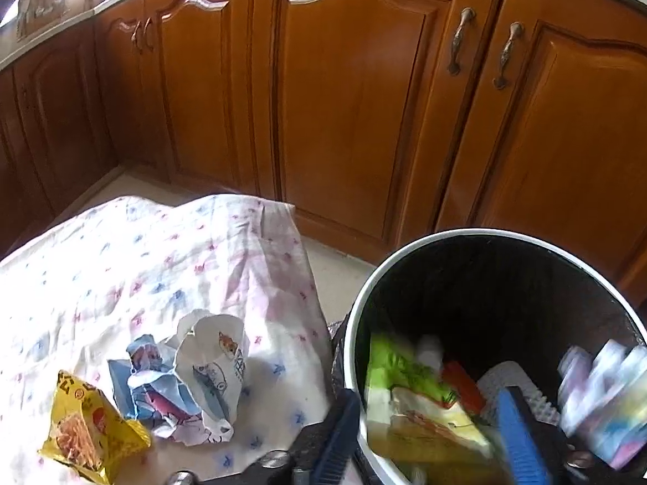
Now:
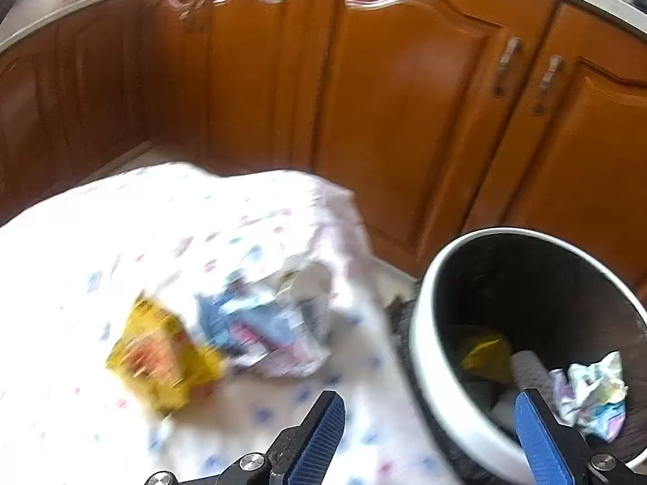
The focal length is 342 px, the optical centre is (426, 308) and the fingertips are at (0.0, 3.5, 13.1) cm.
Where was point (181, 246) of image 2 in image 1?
[111, 302]
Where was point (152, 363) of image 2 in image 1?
[78, 445]
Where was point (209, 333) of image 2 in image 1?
[126, 406]
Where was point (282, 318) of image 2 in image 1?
[184, 388]
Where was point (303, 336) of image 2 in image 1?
[207, 406]
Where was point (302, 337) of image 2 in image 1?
[206, 407]
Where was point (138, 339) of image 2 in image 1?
[64, 420]
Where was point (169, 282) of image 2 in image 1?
[102, 340]
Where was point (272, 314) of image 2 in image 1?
[174, 385]
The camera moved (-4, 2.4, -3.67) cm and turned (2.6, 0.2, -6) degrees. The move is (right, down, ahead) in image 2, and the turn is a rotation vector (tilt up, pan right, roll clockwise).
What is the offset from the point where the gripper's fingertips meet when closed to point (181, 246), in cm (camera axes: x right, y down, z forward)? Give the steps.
Match in image 1: (111, 302)
Lens distortion: too large to triangulate
Estimated depth ≈ 19.8 cm
Right of the camera ≈ -17.6 cm
Down from the camera ≈ -4.5 cm
Offset = (right, down, depth) - fingertips = (-17.6, -4.5, 19.8) - (0.0, 3.5, 13.1) = (-17.6, -8.0, 6.7) cm
Between the fingers? no
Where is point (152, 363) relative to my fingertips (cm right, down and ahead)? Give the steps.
Match in image 1: (78, 445)
Lens distortion: too large to triangulate
Estimated depth ≈ 11.3 cm
Right of the camera ≈ -12.0 cm
Down from the camera ≈ 2.4 cm
Offset = (right, down, depth) - fingertips = (-12.0, 2.4, 11.3) - (0.0, 3.5, 13.1) = (-12.0, -1.1, -1.8) cm
Between the fingers? no
